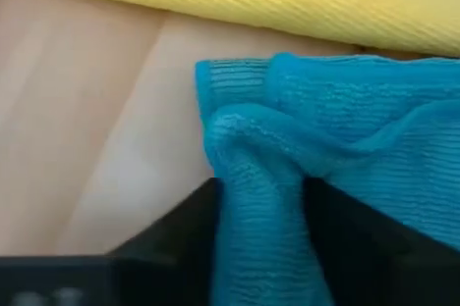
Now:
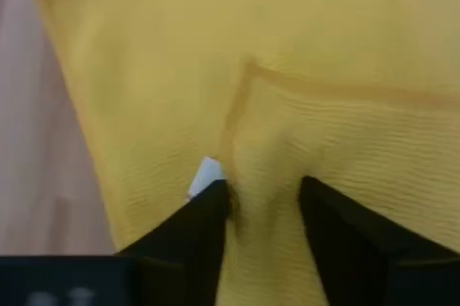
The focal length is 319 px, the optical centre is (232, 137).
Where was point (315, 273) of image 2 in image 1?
moved
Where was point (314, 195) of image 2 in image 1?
on the gripper
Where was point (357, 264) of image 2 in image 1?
on the gripper
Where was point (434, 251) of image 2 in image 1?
on the gripper
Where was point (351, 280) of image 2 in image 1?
on the gripper
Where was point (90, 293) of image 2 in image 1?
on the gripper
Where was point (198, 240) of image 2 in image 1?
on the gripper
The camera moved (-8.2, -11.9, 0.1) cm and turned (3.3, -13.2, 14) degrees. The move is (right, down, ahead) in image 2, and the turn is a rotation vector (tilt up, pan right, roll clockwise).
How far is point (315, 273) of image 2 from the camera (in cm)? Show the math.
Match in image 1: it moved, so can't triangulate
Depth ≈ 9.4 cm
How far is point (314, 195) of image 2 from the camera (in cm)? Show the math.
Match in image 1: it moves with the camera, so can't triangulate
Depth ≈ 9.1 cm
